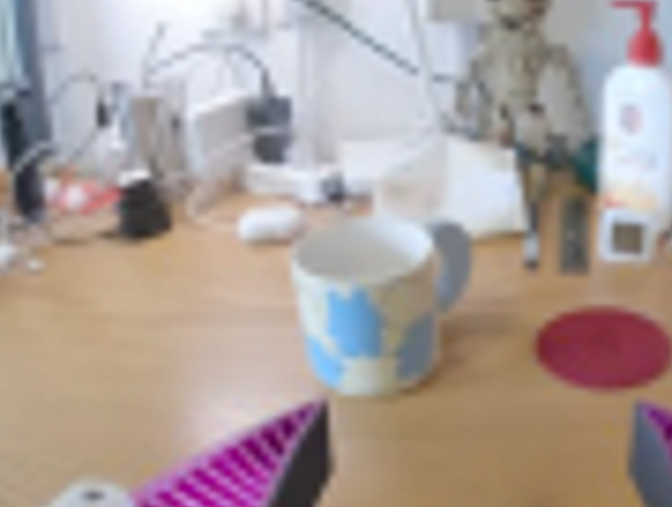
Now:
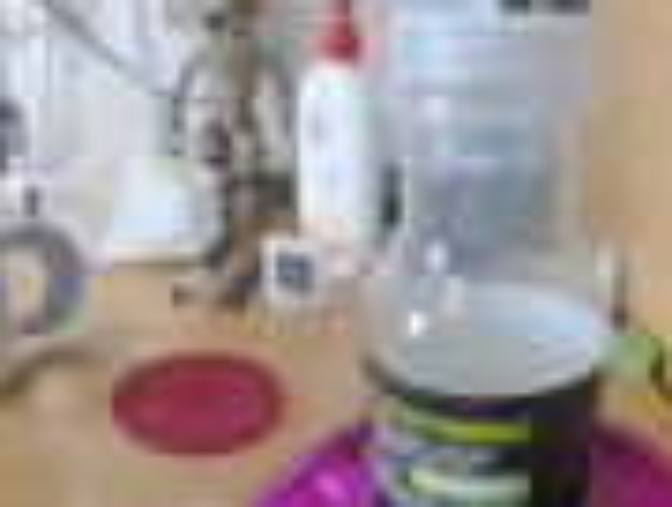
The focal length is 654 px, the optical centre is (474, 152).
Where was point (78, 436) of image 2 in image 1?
[529, 391]
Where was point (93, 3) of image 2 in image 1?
out of view
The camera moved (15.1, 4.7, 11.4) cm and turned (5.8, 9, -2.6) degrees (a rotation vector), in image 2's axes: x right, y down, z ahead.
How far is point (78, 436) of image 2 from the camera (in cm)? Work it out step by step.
In image 1: (529, 391)
Lens distortion: too large to triangulate
Estimated depth ≈ 23.6 cm
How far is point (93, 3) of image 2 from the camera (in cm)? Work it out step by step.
In image 1: out of view, so can't triangulate
Estimated depth ≈ 59.9 cm
